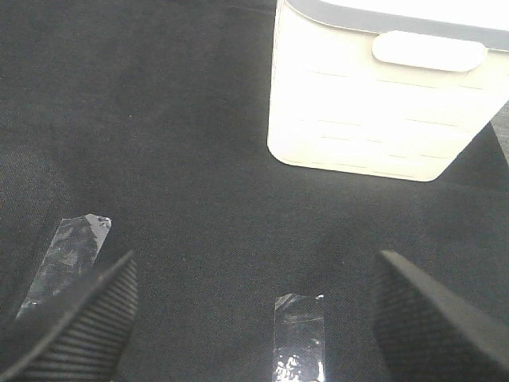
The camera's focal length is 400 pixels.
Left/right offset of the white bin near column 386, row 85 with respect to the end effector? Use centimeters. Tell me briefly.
12.2 centimetres to the right, approximately.

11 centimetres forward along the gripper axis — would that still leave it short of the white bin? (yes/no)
yes

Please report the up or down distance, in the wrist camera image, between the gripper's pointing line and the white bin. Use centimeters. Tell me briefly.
Shift 2.2 centimetres up to line up.

